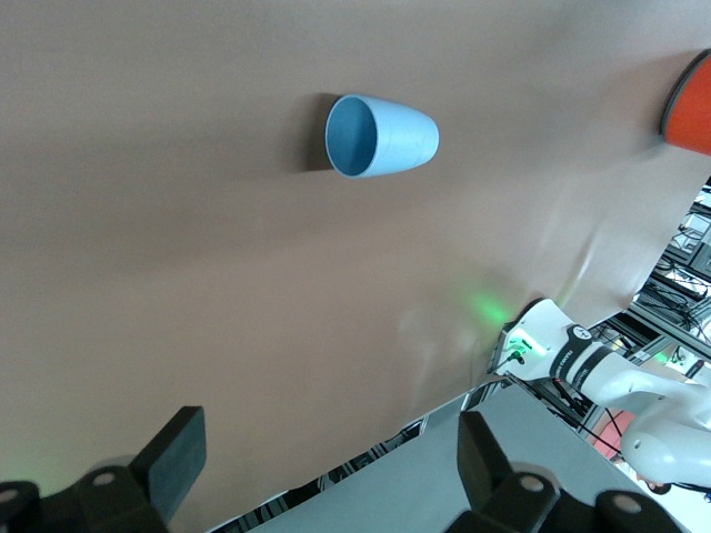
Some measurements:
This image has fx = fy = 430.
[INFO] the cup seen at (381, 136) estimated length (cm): 12.3
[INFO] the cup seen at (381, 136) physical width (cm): 7.0
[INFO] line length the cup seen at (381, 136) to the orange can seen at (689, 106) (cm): 76.9
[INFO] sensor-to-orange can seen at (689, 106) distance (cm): 81.5
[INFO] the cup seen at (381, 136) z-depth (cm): 38.8
